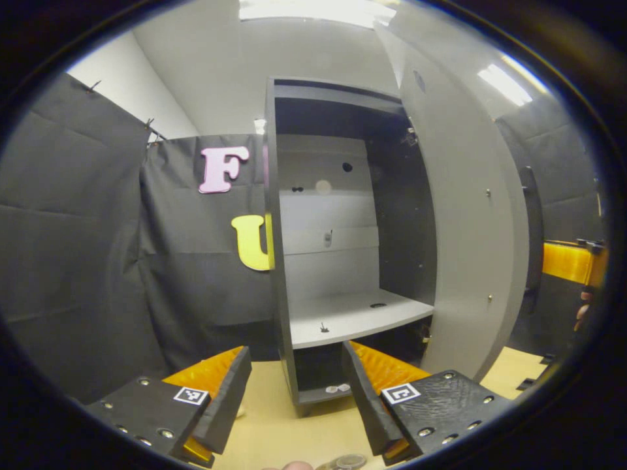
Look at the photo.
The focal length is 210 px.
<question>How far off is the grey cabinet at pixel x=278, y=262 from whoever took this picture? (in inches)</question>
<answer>13 in, roughly.</answer>
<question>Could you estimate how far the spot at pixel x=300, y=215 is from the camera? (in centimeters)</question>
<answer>Roughly 66 cm.</answer>
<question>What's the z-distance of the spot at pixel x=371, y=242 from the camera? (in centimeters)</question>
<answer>About 72 cm from the camera.</answer>
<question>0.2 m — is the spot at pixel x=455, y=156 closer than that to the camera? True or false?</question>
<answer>False.</answer>
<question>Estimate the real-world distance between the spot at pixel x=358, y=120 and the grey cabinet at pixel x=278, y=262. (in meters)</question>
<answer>Roughly 0.55 m in a straight line.</answer>
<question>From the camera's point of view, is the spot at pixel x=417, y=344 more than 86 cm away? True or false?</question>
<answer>False.</answer>
